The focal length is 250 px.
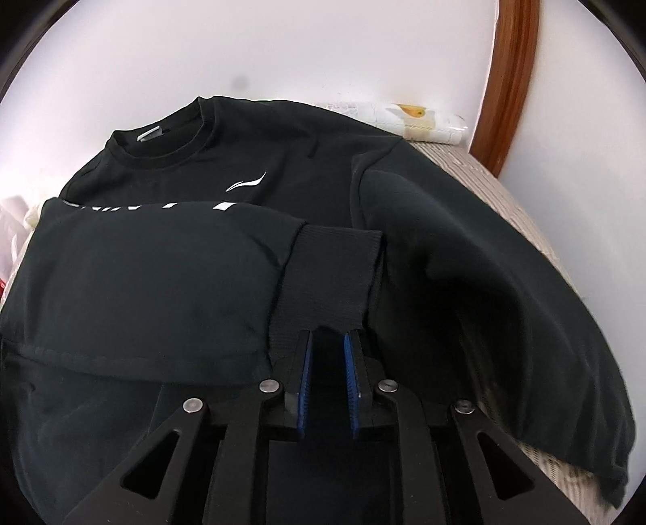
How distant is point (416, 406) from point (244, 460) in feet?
0.17

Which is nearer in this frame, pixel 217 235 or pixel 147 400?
pixel 147 400

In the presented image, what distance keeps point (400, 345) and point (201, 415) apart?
0.322 ft

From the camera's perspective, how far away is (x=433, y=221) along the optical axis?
0.12 meters

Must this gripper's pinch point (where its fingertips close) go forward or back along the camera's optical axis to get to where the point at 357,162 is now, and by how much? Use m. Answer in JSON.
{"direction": "forward", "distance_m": 0.092}

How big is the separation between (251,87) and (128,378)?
0.35 m

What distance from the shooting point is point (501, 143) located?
12.70 inches

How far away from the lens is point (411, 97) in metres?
0.29

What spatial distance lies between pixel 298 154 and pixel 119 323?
23.0 centimetres

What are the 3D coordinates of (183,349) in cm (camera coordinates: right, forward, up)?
(-7.9, 11.8, -4.3)

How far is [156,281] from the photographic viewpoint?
5.23 inches

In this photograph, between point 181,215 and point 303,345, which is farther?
point 181,215

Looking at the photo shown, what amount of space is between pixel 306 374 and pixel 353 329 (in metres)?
0.05

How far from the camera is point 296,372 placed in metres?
0.08

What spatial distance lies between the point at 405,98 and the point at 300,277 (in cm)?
33.7

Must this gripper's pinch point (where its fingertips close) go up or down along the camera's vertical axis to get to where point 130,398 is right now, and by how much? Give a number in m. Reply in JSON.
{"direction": "down", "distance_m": 0.040}

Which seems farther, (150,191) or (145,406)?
(150,191)

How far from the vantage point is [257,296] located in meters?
0.13

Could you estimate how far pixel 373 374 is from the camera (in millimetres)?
82

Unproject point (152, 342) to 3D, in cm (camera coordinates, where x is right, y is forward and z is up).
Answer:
(-10.2, 11.7, -4.2)

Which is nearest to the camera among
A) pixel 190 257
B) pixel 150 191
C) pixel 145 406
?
pixel 145 406

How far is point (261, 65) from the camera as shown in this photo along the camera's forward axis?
23.4 centimetres

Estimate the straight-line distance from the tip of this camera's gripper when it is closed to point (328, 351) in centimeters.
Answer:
0.7

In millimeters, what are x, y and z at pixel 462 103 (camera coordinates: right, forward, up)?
(231, 300, 283)

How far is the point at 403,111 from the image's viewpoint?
0.28 meters

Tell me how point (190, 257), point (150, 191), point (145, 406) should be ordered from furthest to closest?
point (150, 191) > point (190, 257) > point (145, 406)

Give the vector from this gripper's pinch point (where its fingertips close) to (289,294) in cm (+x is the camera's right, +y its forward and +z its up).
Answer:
(-2.1, 0.7, 2.4)
